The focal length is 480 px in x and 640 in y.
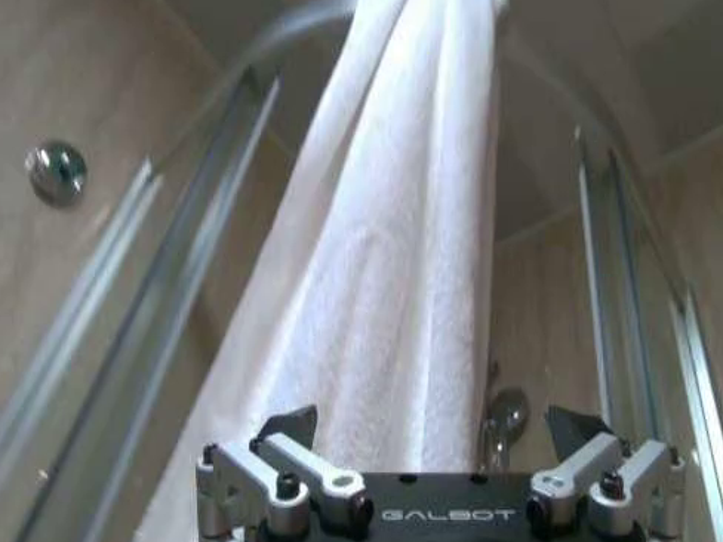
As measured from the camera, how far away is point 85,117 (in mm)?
1059

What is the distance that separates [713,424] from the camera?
2.658 ft

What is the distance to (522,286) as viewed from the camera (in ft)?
4.32

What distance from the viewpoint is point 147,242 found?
41.17 inches

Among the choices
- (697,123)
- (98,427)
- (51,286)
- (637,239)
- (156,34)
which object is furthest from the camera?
(156,34)

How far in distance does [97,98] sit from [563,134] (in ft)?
3.53

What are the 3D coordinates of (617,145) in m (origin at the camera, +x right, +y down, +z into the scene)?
(0.423, -0.156, 0.760)

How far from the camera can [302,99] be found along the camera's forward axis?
1290mm

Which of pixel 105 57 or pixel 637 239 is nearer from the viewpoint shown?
pixel 637 239

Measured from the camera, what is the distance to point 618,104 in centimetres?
108.7

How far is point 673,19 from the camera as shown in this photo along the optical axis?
3.114 feet

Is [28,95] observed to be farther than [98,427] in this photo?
Yes

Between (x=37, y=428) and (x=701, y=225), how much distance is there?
4.347ft

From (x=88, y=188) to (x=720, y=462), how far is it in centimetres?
125.7

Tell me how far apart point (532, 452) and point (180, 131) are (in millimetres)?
932

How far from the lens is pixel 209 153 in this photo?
751mm

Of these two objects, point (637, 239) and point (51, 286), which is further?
point (51, 286)

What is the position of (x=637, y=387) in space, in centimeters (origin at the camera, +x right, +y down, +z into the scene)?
(34.5, 10.9, 57.3)

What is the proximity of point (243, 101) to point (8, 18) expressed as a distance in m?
0.54

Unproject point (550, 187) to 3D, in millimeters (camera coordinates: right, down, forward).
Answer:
(516, -172, 1273)

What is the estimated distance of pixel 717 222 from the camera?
1.00 metres

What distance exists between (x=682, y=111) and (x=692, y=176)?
121mm

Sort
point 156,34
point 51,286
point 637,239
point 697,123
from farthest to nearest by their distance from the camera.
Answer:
point 156,34, point 697,123, point 51,286, point 637,239
